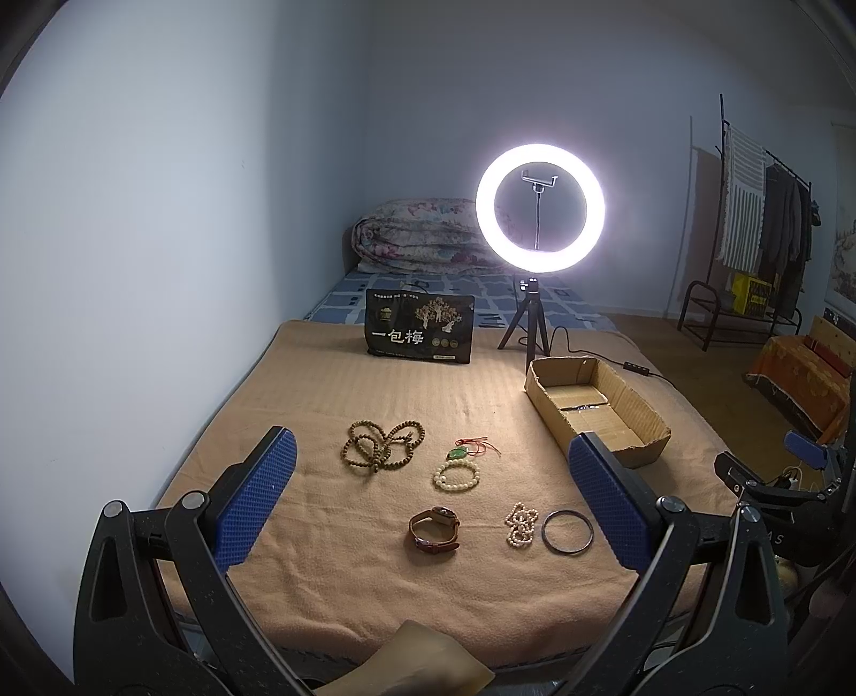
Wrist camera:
i need the depth for the brown strap watch
Use a full sentence. -> From where the picture was taken, the brown strap watch is about 342 mm away.
i need the depth for the dark snack bag
Use a full sentence. -> From where the picture was taken, the dark snack bag is about 699 mm away.
How wide is the dark snack bag from the gripper's point of view? Use a full sentence. -> The span of the dark snack bag from edge to edge is 147 mm.
how long is the thing, the dark snack bag
Use a full sentence. -> The true length of the dark snack bag, not its pixel size, is 235 mm.
